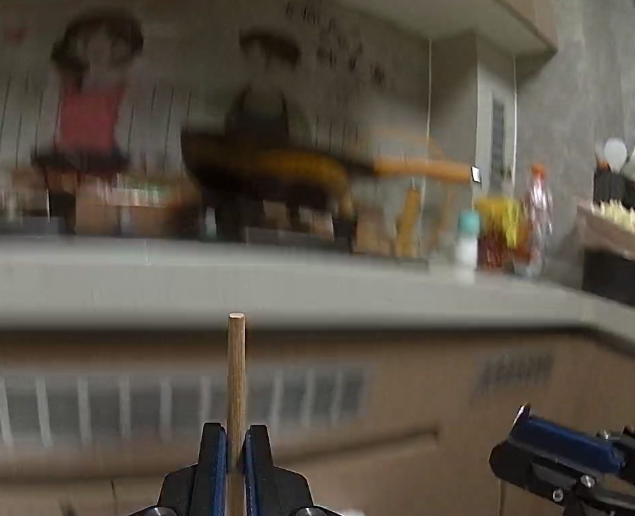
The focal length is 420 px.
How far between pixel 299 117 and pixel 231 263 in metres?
0.76

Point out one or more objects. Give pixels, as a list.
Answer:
- chopstick [235,382]

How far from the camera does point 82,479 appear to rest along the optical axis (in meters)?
0.31

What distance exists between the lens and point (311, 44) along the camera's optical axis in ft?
3.24

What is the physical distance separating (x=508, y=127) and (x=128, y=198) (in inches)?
41.55

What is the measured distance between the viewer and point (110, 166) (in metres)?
0.79

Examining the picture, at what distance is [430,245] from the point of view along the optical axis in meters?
1.18

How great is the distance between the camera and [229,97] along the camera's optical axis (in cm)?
90.3

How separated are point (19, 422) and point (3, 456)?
4.3 cm

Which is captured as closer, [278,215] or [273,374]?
[273,374]

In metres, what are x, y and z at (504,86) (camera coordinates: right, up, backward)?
(0.581, 0.528, -1.098)

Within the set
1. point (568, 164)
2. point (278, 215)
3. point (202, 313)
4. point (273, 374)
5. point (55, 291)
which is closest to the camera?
point (55, 291)

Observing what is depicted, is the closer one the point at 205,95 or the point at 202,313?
the point at 202,313

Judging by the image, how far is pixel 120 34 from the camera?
0.75m

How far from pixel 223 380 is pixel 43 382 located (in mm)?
165

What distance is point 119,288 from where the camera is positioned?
0.28 m

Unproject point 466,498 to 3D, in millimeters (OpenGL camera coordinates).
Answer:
(300, -421, -643)

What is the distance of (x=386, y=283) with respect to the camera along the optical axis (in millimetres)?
415
